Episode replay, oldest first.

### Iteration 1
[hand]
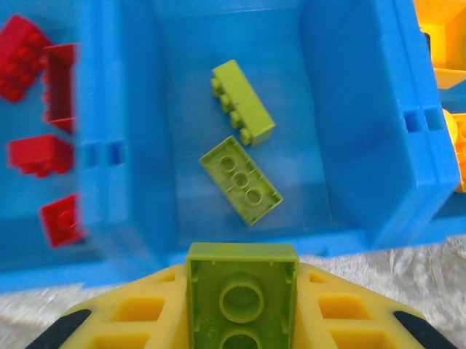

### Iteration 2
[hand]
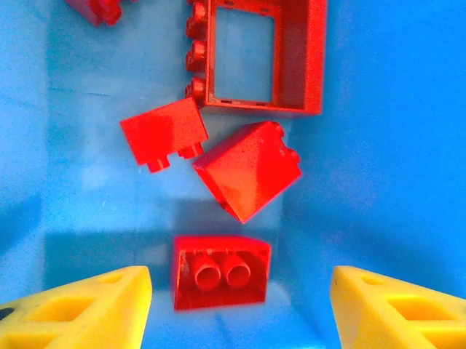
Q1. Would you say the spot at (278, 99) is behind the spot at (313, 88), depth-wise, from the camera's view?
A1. Yes.

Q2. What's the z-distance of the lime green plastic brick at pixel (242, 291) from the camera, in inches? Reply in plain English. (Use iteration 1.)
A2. It's roughly 3.2 in from the lens.

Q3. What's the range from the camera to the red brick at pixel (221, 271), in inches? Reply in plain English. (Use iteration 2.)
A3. Depth: 5.5 in.

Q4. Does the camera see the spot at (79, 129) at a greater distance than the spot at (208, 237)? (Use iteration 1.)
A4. No.

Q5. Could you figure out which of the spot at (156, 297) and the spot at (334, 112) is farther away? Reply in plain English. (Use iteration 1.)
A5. The farther one is the spot at (334, 112).

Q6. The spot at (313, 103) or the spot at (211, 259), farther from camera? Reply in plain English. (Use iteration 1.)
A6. The spot at (313, 103) lies farther out.

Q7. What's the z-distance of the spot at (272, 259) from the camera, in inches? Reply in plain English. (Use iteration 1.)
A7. Close to 3.1 in.

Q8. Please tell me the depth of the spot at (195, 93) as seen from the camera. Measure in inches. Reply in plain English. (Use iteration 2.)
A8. It's roughly 4.8 in from the lens.

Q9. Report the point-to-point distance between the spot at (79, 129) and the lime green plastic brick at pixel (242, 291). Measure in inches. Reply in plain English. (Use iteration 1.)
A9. The distance is about 4.1 in.

